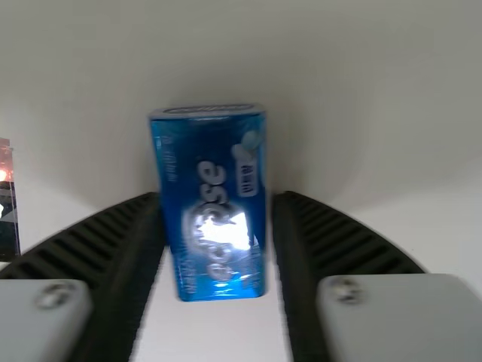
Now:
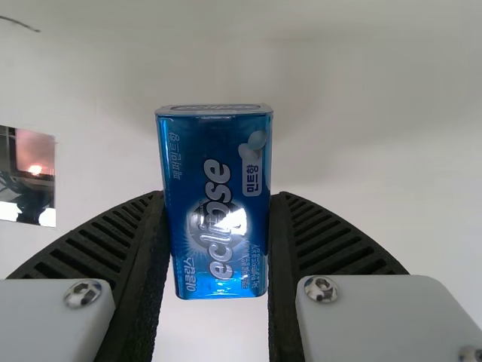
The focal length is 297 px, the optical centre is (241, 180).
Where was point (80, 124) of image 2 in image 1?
[49, 122]
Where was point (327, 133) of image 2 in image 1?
[403, 134]
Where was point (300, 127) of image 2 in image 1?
[367, 126]
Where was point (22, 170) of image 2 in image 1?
out of view
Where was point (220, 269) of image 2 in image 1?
moved
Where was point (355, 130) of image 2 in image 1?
[442, 130]
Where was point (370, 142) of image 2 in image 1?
[461, 146]
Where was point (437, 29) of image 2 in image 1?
out of view
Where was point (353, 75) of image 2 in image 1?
[451, 51]
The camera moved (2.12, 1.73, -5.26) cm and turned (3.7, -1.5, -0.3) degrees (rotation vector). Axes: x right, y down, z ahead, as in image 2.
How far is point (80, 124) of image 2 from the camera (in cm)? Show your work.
In image 1: (49, 122)
Lens distortion: small
Without the rotation = (49, 122) rotated by (-3.7, 1.5, 0.3) degrees = (62, 142)
Disparity in x = 62 - 80 = -18 px
Pixels from centre = 62 - 241 = -179 px
Depth = (focal length * move right - pixels from centre * move ahead) / disparity = (297 * 2.12 - (-179) * (-5.26)) / (-18) = (629.64 - 941.54) / (-18) = -311.9 / (-18) = 17.3 cm
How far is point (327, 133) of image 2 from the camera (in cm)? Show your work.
In image 1: (403, 134)
Lens distortion: small
Without the rotation = (403, 134) rotated by (-3.7, 1.5, 0.3) degrees = (412, 154)
Disparity in x = 412 - 327 = 85 px
Pixels from centre = 412 - 241 = 171 px
Depth = (focal length * move right - pixels from centre * move ahead) / disparity = (297 * 2.12 - 171 * (-5.26)) / 85 = (629.64 - (-899.46)) / 85 = 1529.1 / 85 = 18.0 cm
